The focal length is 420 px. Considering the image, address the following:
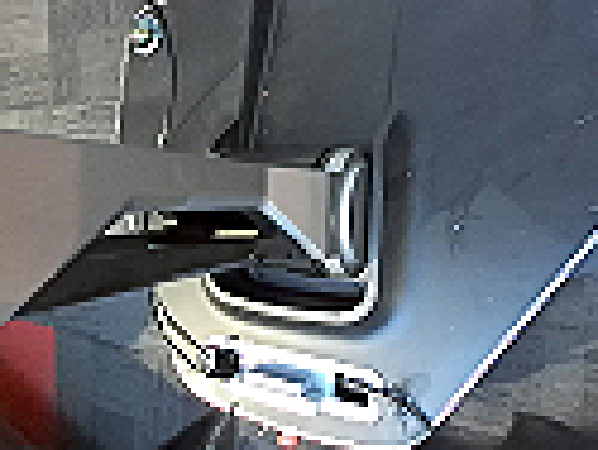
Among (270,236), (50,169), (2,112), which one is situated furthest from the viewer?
(2,112)

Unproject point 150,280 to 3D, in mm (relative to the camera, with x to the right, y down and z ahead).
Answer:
(-79, 29, 223)

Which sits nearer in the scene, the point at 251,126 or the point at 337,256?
the point at 337,256

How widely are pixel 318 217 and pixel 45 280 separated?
0.217 metres

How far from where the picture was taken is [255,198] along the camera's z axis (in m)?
0.289

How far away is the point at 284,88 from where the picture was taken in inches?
21.27

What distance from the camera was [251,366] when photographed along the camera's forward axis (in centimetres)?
49.6

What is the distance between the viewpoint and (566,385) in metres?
0.617

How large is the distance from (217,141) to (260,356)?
267 millimetres

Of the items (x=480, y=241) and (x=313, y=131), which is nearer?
(x=480, y=241)

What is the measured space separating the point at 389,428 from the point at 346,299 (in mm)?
141

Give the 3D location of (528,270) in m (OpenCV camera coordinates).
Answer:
(0.206, 0.041, 0.373)

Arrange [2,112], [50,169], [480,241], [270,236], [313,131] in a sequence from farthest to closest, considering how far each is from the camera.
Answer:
[2,112], [313,131], [480,241], [270,236], [50,169]

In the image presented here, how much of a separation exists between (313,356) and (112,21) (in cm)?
97.5

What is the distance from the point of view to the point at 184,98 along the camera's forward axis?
580mm

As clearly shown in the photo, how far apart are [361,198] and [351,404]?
0.219m

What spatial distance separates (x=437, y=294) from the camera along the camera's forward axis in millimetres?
407

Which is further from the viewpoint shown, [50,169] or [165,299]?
[165,299]

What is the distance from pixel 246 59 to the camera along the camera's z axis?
1.764ft

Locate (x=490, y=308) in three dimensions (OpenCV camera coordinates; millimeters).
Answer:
(177, 78, 385)

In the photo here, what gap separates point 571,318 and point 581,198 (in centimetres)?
34.1

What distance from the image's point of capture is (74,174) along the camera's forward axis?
0.171 m

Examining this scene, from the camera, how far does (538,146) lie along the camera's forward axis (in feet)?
1.239
